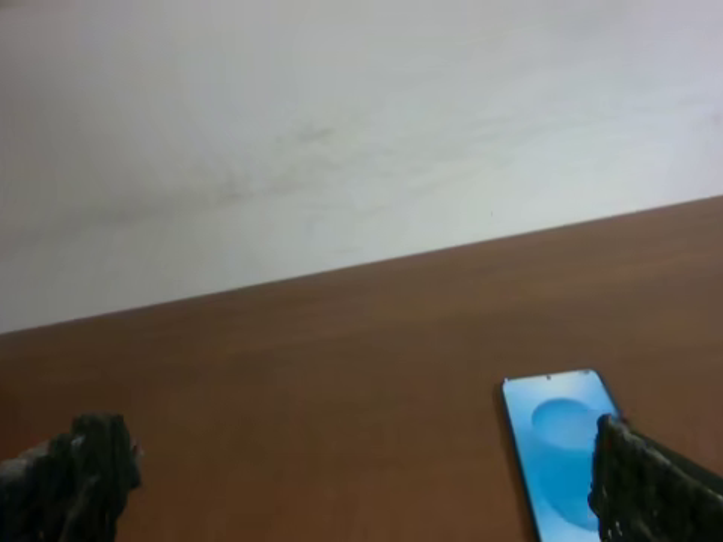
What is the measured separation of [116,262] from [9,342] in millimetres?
188

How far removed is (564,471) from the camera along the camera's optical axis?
31.0 cm

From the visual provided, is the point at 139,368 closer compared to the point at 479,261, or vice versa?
the point at 139,368

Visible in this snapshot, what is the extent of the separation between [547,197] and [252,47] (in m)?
0.382

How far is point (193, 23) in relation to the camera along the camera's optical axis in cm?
50.7

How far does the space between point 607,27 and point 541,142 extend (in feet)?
0.430

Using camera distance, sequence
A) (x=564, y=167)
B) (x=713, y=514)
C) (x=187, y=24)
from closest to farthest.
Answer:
(x=713, y=514) < (x=187, y=24) < (x=564, y=167)

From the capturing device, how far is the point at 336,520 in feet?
1.054

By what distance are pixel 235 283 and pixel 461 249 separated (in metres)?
0.297

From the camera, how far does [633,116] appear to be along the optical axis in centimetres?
55.0

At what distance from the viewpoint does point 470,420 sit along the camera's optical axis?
369 millimetres

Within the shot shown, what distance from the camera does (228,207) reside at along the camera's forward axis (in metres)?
0.599

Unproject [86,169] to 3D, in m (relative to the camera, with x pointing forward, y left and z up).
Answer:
(0.577, 0.322, 0.119)

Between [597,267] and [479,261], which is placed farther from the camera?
[479,261]

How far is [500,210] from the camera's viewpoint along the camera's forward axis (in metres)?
0.603

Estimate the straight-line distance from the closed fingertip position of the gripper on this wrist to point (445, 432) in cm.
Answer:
28.9

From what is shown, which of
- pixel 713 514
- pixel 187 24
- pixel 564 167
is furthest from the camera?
pixel 564 167

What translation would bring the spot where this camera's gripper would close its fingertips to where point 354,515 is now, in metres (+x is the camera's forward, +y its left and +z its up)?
(0.225, 0.005, -0.127)

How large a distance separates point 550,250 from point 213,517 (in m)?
0.438

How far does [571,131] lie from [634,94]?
0.077 m

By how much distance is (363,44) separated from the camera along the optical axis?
1.691 ft

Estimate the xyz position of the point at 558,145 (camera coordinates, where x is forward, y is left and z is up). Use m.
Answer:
(0.565, -0.230, 0.147)

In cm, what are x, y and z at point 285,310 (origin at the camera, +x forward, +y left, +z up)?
(57.1, 8.8, -4.6)

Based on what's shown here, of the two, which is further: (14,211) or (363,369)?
(14,211)

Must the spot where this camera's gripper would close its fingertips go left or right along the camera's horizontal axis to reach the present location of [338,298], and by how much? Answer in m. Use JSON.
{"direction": "left", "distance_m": 0.028}

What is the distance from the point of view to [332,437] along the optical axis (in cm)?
38.6

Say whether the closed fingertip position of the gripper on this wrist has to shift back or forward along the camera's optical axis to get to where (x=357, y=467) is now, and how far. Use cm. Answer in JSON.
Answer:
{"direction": "forward", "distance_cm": 25.9}
